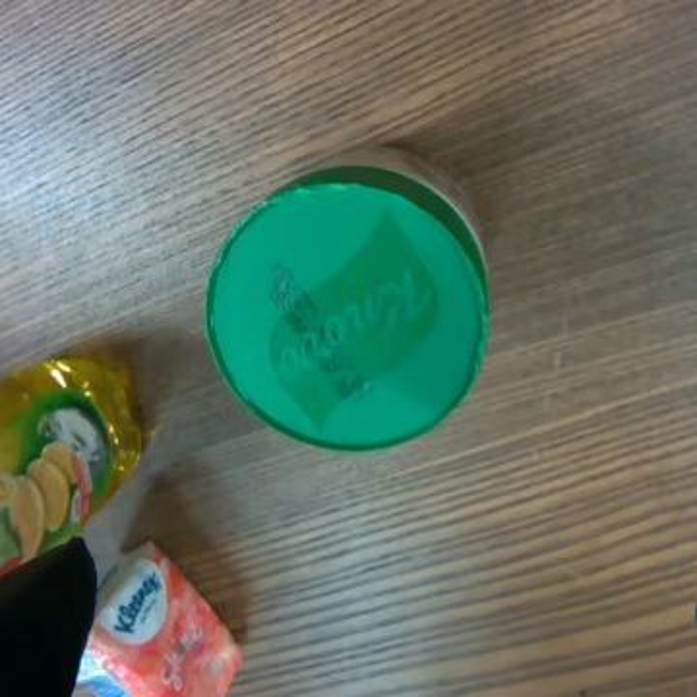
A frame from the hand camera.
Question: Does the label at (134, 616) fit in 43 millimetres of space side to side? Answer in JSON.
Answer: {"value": true}

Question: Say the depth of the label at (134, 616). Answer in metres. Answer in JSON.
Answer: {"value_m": 0.250}

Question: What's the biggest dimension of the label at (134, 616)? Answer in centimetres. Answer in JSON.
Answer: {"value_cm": 3.2}

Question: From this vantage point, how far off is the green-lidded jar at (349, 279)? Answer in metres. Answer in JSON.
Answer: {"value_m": 0.139}

